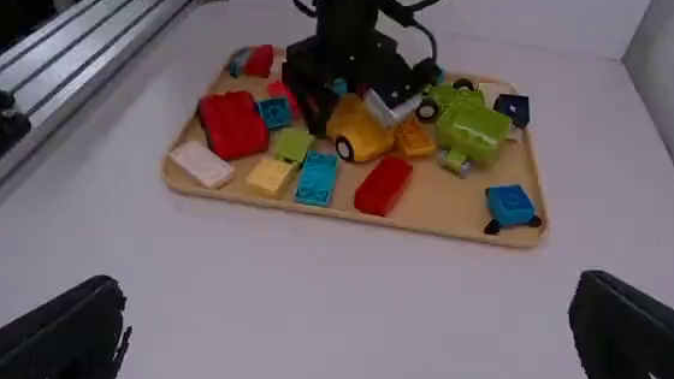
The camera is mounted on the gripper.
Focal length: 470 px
**A lid slides in horizontally and hides the green vehicle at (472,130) only after hiding the blue block at (319,169). From which side of the image does it enter: left or right?**
left

**Someone sharing the camera's viewpoint is told to glance toward the green vehicle. With 12 o'clock straight ahead, should they glance nearer 9 o'clock or 3 o'clock?**
3 o'clock

**Ranking the objects by how close they appear to the image's bottom edge, closest first, does the red block at (384,187) rank above the green vehicle?**
yes

**If the wooden tray at (443,205) were pushed directly toward the centre of the photo, which way would it move in the image, left or right?**
left

